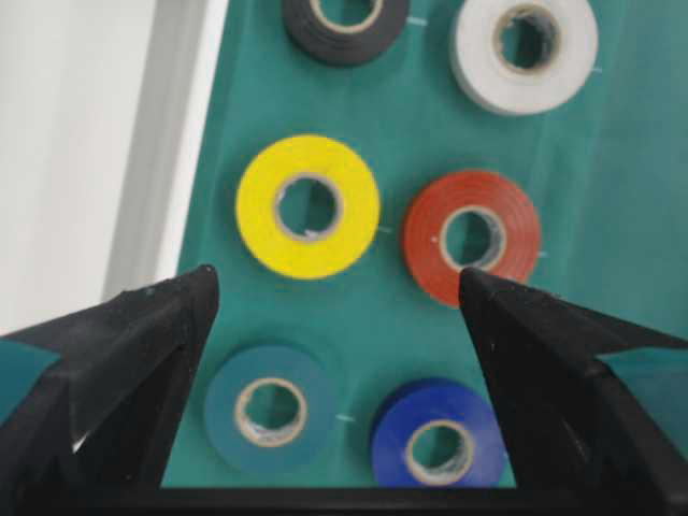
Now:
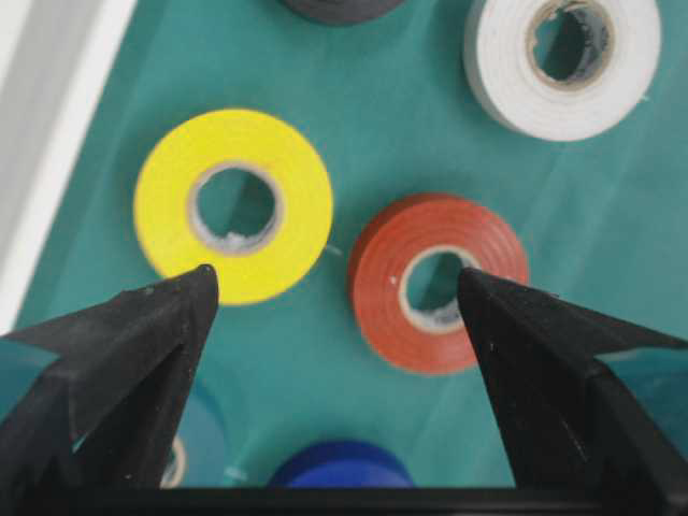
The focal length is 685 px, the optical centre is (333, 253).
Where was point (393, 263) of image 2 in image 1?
[431, 228]
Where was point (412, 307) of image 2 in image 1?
[455, 260]
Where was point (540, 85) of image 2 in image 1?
[512, 75]
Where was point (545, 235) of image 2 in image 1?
[546, 188]
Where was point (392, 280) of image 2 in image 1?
[433, 240]
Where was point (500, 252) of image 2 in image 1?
[511, 203]
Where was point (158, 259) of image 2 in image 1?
[260, 254]
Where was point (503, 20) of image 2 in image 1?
[474, 35]
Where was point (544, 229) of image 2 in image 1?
[544, 184]
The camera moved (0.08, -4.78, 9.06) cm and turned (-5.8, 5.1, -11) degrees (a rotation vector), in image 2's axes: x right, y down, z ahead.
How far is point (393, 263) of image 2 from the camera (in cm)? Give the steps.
In image 1: (431, 228)
Lens distortion: small
Without the rotation = (431, 228) rotated by (5.8, -5.1, 11) degrees = (380, 172)
Parallax in y = 172 - 263 = -91 px
Pixels from centre = 172 - 253 = -81 px
Depth = (focal length × move down - pixels from centre × move ahead) / parallax = (685 × (-4.78) - (-81) × 9.06) / (-91) = (-3274.3 - (-733.86)) / (-91) = -2540.44 / (-91) = 27.9 cm
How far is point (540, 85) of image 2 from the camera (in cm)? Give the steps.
In image 1: (512, 75)
Lens distortion: small
Without the rotation = (512, 75) rotated by (5.8, -5.1, 11) degrees = (490, 36)
Parallax in x = 490 - 540 = -50 px
Pixels from centre = 490 - 333 = 157 px
Depth = (focal length × move right - pixels from centre × move ahead) / parallax = (685 × 0.08 - 157 × 9.06) / (-50) = (54.8 - 1422.42) / (-50) = -1367.62 / (-50) = 27.4 cm
